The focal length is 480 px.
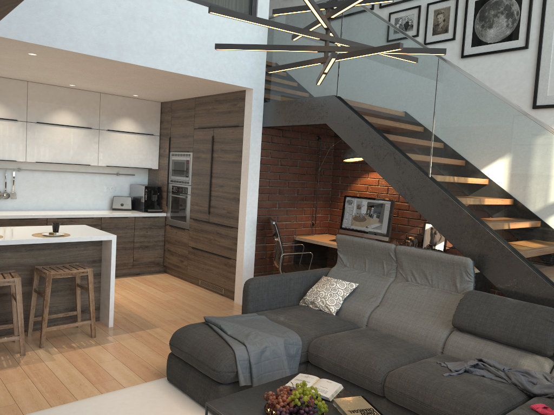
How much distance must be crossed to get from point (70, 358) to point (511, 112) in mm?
3707

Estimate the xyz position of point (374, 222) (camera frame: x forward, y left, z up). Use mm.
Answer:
(5463, -1112, -169)

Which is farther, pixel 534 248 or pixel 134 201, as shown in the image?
pixel 134 201

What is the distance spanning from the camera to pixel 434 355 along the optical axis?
10.4 ft

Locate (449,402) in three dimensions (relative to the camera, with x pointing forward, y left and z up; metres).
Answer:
(2.49, -0.89, -1.01)

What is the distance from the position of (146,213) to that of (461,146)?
4330 millimetres

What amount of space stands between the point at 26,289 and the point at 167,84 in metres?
2.54

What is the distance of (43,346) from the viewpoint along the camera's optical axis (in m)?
3.82

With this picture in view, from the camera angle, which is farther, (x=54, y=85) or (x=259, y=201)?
(x=54, y=85)

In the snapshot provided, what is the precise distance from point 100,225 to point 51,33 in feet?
9.22

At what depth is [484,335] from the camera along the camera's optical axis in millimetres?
3085

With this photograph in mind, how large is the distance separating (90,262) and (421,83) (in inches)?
131

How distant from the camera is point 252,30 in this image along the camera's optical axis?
5.14 metres

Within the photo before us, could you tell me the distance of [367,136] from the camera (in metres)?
4.25

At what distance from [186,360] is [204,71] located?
114 inches

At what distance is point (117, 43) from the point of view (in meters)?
4.20

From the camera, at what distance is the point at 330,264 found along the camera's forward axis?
6207 millimetres

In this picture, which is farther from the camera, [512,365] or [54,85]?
[54,85]

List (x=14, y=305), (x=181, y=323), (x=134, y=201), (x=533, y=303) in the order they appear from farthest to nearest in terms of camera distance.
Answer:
(x=134, y=201) > (x=181, y=323) > (x=14, y=305) > (x=533, y=303)

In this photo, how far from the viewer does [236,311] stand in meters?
5.13

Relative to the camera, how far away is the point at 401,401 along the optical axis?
8.82ft

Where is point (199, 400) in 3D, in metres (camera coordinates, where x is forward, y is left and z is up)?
(3.00, 0.48, -1.21)

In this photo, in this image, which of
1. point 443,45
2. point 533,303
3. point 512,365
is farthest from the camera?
point 443,45
